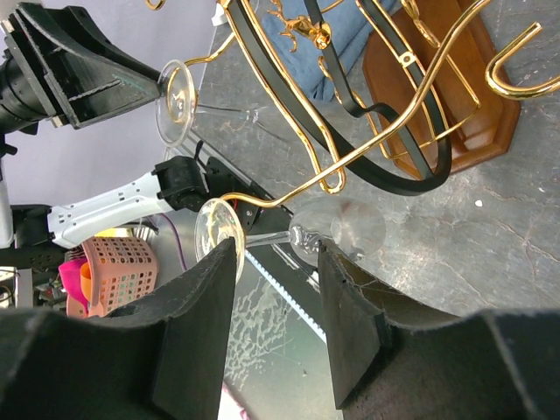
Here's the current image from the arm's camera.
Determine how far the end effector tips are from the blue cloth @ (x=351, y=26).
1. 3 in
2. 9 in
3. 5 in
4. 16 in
4
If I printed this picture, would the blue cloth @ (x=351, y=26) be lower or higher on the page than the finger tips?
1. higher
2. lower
1
